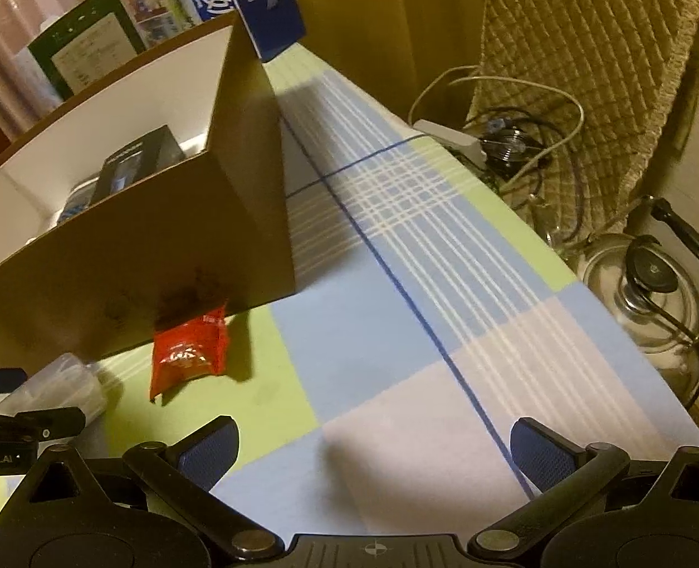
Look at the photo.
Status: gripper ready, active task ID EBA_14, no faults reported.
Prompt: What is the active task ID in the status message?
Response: EBA_14

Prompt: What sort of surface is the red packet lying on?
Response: It is lying on a table covered with a blue, green and pale checked cloth.

Prompt: How far do you reckon the checked tablecloth @ (420, 292) is from the quilted beige cover @ (587, 46), in meters?
Response: Approx. 0.549 metres.

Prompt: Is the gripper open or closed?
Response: The gripper is open, with a wide gap between its two fingers.

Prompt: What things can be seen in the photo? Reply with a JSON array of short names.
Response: ["cardboard box", "small dark box", "red packet", "clear plastic item", "tablecloth", "cables", "power strip", "glass pot lid", "woven-looking cover", "gripper"]

Prompt: Which is farther out, pixel (146, 13) or the checked tablecloth @ (420, 292)?
Response: Pixel (146, 13).

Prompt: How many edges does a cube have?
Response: 12 edges

Prompt: I need to know which is nearer the camera, pixel (243, 210) or the quilted beige cover @ (587, 46).
Response: Pixel (243, 210).

